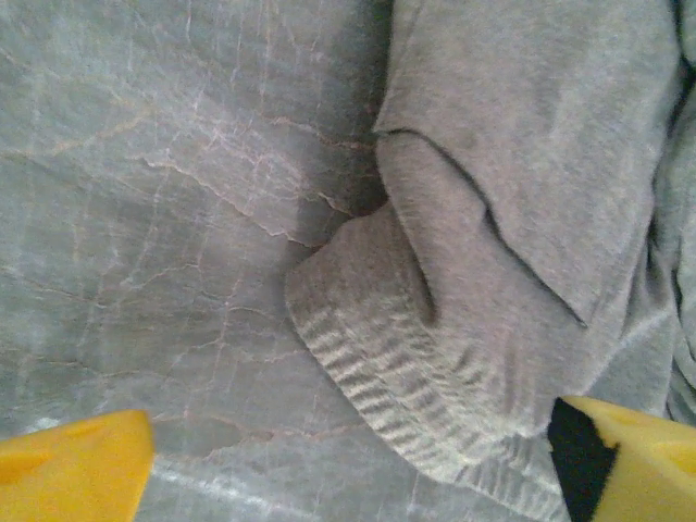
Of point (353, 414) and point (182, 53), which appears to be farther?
point (353, 414)

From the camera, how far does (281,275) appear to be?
171 millimetres

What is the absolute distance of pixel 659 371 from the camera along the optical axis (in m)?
0.22

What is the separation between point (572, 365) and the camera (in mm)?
180

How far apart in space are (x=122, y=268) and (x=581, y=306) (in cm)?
18.1

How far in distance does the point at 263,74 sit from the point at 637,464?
159 millimetres

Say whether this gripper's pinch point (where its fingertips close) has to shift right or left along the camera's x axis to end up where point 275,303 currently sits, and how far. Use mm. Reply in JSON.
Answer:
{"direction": "left", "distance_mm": 28}

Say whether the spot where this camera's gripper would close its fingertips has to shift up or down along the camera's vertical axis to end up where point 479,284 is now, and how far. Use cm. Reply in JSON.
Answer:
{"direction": "up", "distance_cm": 2.6}

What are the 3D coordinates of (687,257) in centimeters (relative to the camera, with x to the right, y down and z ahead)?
(17.1, -0.2, 21.0)

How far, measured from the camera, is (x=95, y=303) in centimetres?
14.7

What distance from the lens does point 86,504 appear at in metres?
0.07

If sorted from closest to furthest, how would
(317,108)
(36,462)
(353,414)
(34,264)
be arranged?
(36,462) → (34,264) → (317,108) → (353,414)

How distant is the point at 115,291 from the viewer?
149 mm

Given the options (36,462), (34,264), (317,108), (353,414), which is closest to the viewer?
(36,462)

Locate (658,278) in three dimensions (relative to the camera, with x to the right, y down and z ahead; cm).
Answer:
(15.9, 0.9, 21.3)

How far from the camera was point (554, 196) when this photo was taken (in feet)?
0.56

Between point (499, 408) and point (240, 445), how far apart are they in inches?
4.10

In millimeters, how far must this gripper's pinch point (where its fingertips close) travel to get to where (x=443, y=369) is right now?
77

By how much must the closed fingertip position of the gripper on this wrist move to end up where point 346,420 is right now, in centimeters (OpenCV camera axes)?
(0.0, 3.5, 9.5)

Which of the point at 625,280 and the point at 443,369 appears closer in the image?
the point at 443,369

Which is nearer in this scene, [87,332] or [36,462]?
[36,462]

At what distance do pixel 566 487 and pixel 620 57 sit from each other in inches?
6.78

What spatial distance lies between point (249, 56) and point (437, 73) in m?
0.07

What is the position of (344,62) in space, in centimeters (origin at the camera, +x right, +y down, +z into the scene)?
(0.1, -8.1, 17.2)

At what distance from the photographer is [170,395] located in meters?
0.16

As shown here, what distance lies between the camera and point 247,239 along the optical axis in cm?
16.5

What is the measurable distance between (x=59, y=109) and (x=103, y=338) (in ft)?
0.26
